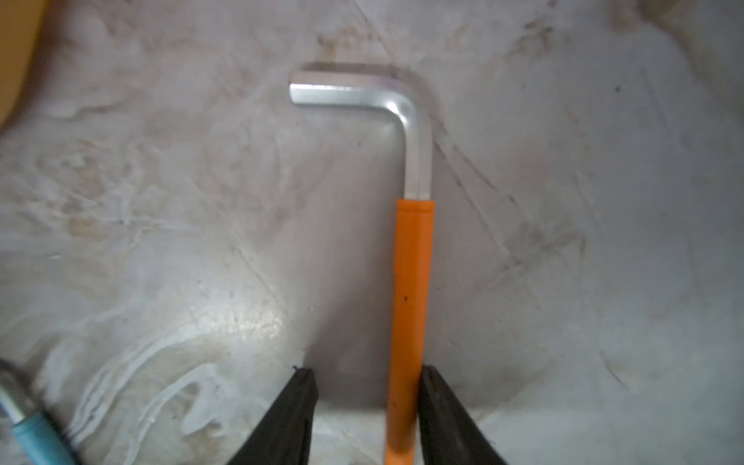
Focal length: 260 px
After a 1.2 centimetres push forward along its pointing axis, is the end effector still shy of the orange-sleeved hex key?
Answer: yep
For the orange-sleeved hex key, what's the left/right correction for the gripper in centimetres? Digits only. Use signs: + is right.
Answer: -0.8
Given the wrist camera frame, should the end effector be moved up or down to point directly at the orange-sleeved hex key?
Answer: up
